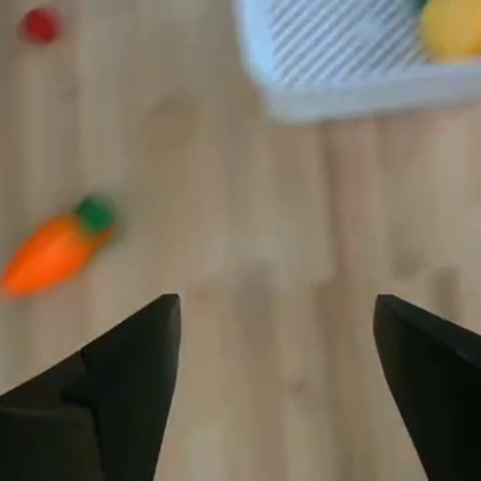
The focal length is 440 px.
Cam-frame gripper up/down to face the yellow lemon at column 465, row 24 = Up
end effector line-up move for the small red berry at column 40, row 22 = Left 16.9 cm, up 9.5 cm
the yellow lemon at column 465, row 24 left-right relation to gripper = Right
